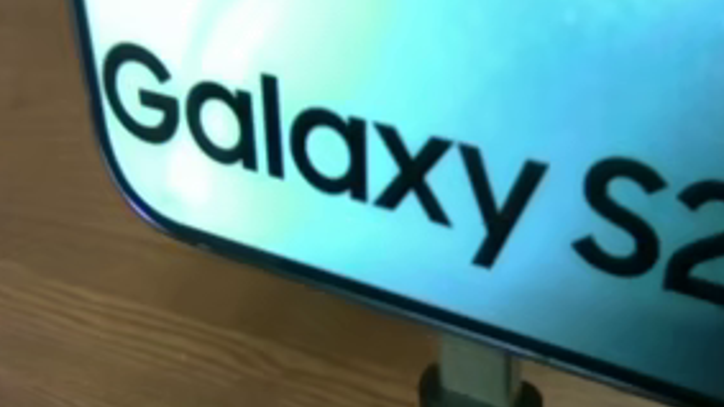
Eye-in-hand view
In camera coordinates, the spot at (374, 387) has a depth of 17.5 inches.
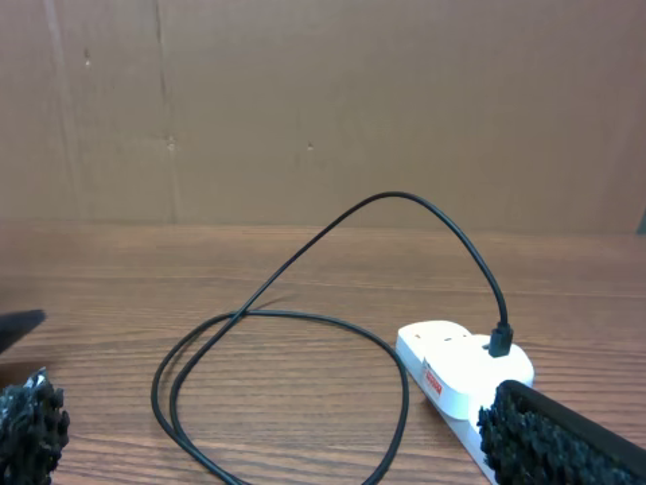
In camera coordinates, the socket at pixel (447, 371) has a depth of 11.9 inches.
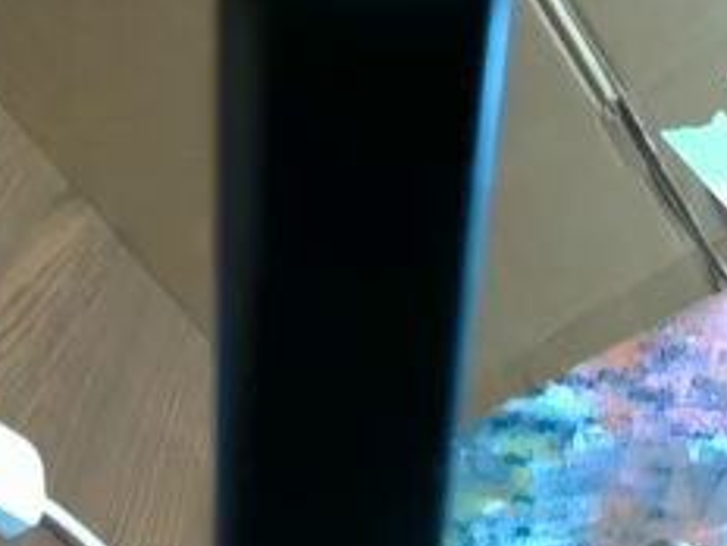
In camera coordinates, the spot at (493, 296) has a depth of 39.0 inches.
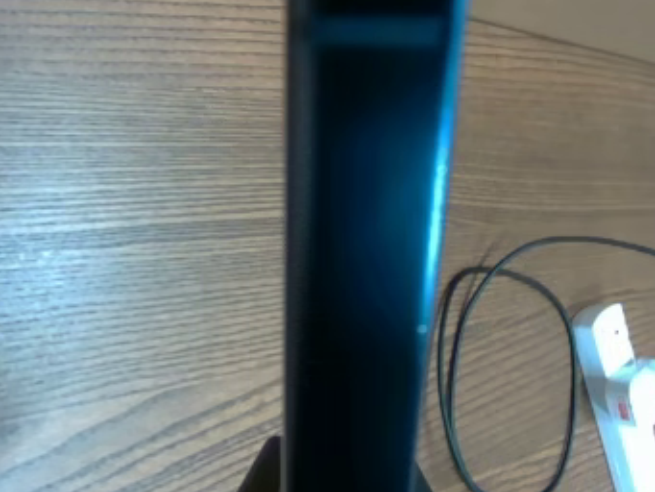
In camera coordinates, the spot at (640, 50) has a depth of 26.7 inches.
